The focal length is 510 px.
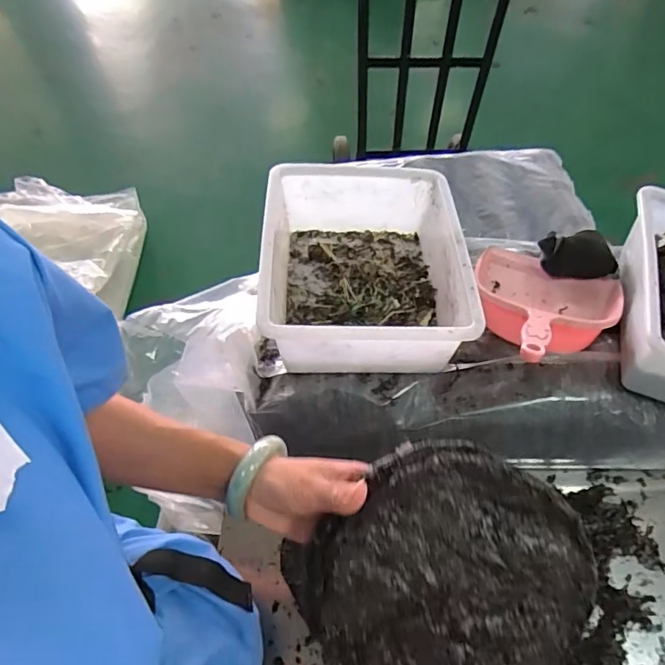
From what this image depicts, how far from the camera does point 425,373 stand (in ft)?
2.301

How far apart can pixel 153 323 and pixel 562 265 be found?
34.15 inches

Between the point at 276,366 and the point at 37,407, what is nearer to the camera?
the point at 37,407

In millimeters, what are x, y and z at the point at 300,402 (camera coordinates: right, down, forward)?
(-41, 97, 688)

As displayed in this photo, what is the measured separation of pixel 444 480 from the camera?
348 millimetres

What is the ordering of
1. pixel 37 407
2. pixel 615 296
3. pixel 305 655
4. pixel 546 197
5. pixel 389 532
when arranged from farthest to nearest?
pixel 546 197 → pixel 615 296 → pixel 305 655 → pixel 389 532 → pixel 37 407

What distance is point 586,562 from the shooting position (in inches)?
13.82

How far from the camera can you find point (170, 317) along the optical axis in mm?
1188

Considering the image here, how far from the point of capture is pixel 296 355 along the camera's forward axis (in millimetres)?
661

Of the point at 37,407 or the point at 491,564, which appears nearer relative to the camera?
the point at 37,407

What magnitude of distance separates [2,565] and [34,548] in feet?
0.053

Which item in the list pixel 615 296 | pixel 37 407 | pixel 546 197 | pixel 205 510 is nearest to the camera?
pixel 37 407

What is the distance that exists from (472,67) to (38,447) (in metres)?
1.672

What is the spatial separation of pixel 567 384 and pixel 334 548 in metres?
0.484

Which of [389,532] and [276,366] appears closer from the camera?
[389,532]

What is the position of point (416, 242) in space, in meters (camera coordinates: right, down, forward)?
(0.148, -0.152, 0.892)

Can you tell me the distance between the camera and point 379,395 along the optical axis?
688 millimetres

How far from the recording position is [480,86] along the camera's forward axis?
0.655 feet

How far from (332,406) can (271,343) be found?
0.134 m

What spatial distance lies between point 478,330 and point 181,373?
51.4cm

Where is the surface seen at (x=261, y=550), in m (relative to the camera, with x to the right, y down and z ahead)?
(-0.100, 0.316, 0.714)

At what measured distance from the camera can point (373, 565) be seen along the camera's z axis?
1.134ft

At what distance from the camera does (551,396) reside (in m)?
0.687
